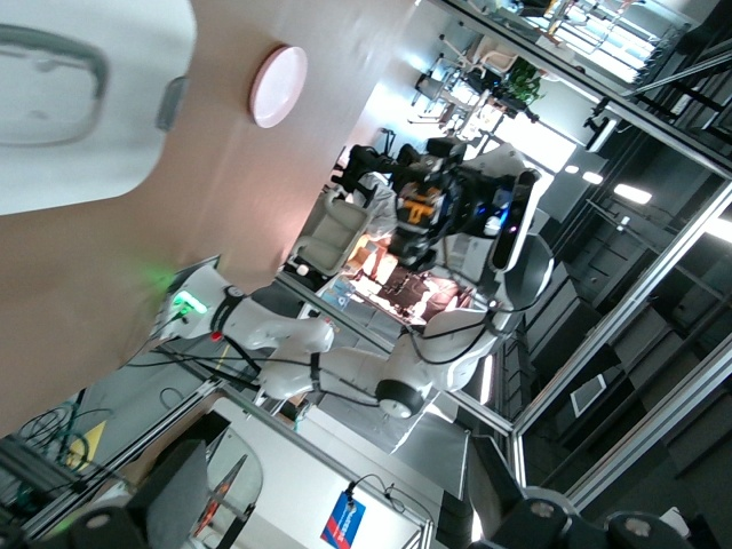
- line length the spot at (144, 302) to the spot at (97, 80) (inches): 28
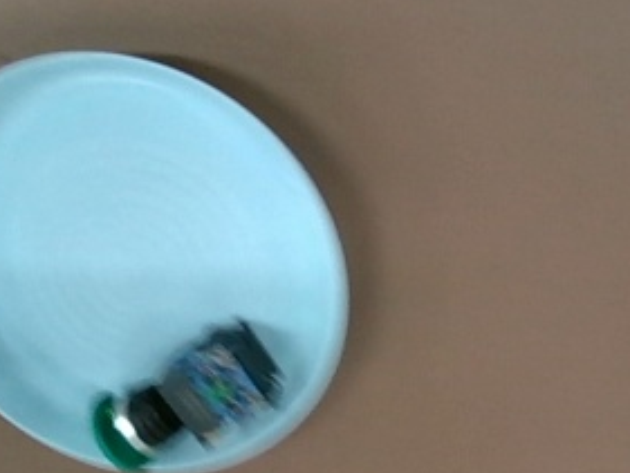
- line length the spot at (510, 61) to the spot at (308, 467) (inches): 8
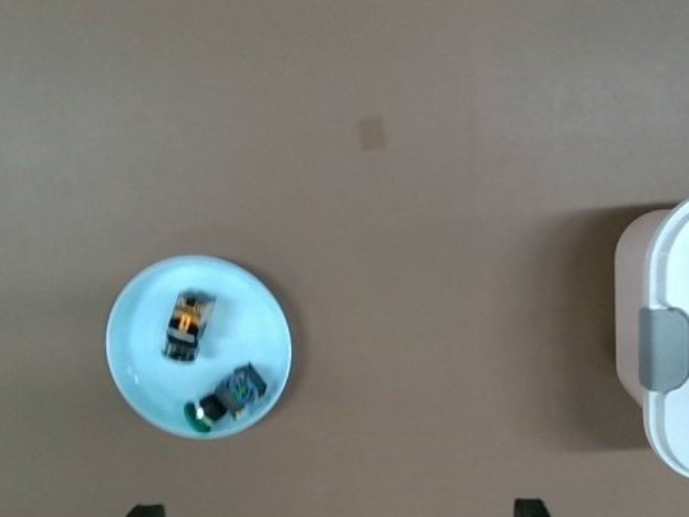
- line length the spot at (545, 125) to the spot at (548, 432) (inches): 12
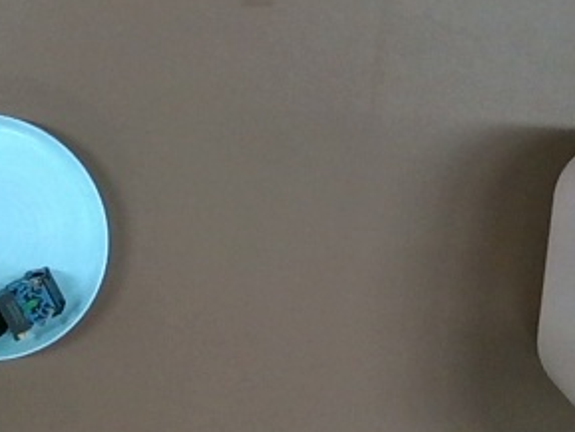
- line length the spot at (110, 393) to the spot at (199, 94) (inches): 9
